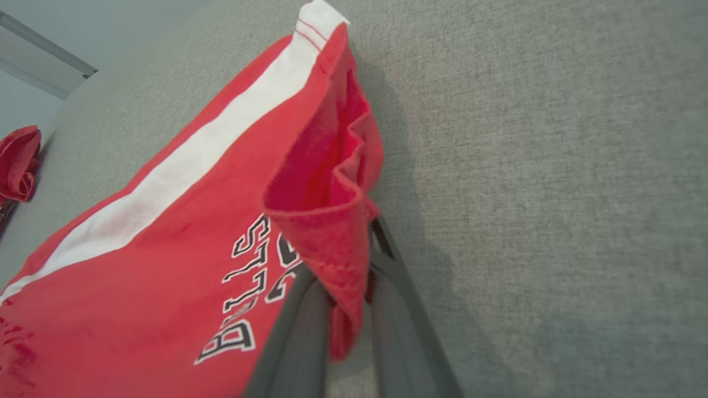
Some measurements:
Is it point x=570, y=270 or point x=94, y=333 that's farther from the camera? point x=94, y=333
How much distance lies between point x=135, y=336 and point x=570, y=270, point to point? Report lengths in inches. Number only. 7
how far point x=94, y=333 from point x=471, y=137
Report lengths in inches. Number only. 8
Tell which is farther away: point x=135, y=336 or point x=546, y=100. point x=135, y=336
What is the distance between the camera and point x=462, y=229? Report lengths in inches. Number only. 4
